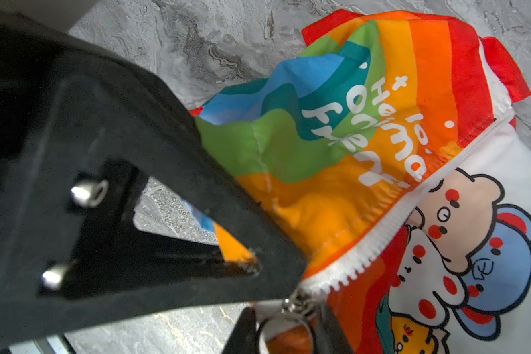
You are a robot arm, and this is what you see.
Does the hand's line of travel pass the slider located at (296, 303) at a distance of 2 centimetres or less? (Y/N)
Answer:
Y.
